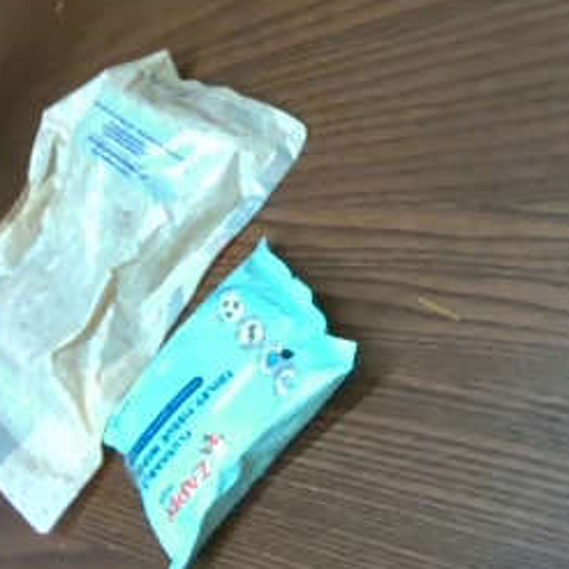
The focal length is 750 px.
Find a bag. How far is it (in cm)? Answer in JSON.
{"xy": [244, 375], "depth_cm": 29.8}
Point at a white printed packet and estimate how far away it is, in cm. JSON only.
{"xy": [17, 338], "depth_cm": 38.2}
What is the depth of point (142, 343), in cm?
35.6
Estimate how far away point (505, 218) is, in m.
0.29
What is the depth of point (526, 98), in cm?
30.3
